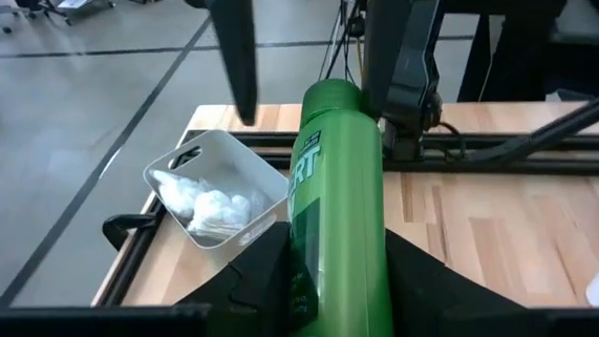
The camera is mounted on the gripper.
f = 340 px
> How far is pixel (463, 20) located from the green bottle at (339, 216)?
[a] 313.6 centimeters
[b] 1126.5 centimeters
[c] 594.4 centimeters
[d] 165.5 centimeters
a
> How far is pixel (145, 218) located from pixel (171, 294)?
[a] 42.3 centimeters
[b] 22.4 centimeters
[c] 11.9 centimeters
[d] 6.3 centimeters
c
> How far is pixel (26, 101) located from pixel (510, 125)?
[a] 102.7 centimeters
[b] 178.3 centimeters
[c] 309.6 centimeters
c
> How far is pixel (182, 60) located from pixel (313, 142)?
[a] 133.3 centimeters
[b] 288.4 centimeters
b
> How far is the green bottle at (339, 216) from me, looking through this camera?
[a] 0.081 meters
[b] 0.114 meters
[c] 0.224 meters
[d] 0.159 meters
a
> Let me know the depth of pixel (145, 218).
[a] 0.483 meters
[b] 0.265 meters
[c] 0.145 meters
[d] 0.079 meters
a
